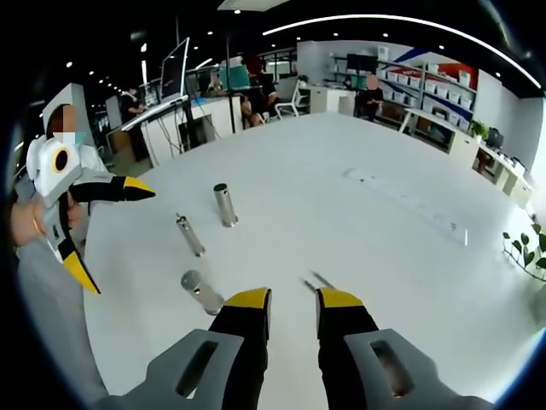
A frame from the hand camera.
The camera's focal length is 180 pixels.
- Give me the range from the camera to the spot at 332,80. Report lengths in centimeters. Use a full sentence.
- The spot at 332,80 sits 447.0 centimeters from the camera.
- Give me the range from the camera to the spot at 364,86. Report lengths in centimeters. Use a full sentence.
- The spot at 364,86 sits 292.4 centimeters from the camera.
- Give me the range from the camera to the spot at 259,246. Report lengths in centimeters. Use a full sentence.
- The spot at 259,246 sits 23.6 centimeters from the camera.
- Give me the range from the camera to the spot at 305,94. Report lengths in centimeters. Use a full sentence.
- The spot at 305,94 sits 313.9 centimeters from the camera.
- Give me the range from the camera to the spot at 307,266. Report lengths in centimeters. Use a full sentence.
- The spot at 307,266 sits 21.1 centimeters from the camera.
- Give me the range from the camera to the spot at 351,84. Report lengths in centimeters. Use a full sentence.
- The spot at 351,84 sits 310.5 centimeters from the camera.
